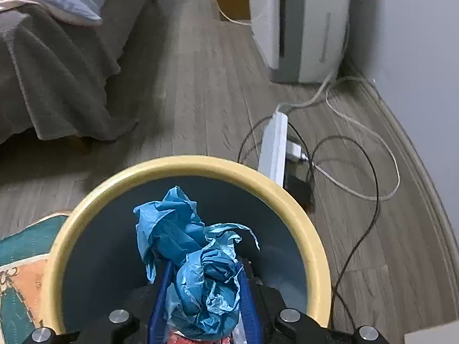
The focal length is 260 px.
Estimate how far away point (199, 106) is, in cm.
71.4
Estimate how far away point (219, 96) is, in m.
0.73
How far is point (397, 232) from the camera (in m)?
0.45
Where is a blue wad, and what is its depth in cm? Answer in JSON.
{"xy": [202, 299], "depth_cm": 10.8}
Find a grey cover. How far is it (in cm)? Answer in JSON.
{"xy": [26, 69], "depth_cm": 39.1}
